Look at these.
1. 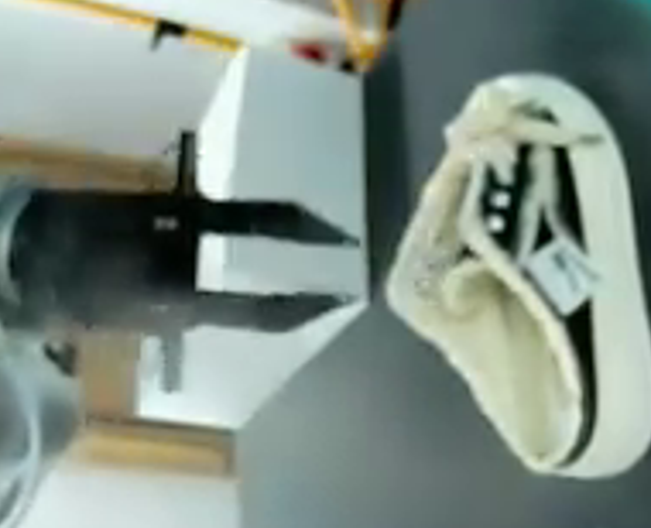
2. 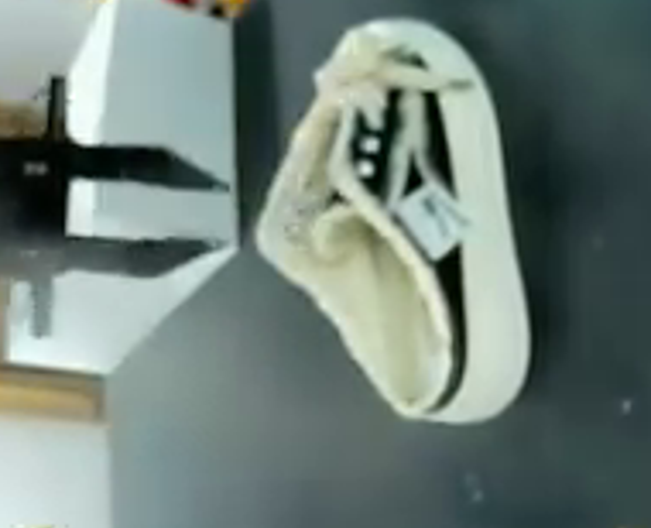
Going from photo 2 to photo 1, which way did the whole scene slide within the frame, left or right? Right
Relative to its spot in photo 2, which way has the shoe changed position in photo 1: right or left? Right
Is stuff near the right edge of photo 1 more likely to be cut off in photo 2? No
